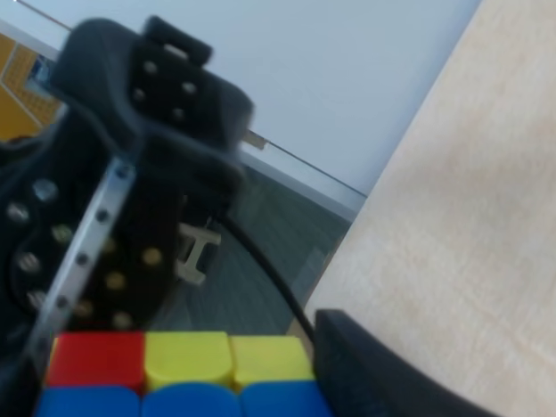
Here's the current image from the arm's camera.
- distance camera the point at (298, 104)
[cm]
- approximately 58.6 centimetres
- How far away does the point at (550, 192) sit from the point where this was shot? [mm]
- approximately 409 millimetres
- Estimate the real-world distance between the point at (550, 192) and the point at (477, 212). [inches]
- approximately 2.4 inches
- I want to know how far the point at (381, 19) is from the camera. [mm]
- approximately 576 millimetres
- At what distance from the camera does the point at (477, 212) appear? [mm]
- approximately 457 millimetres
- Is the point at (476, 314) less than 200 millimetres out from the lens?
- no
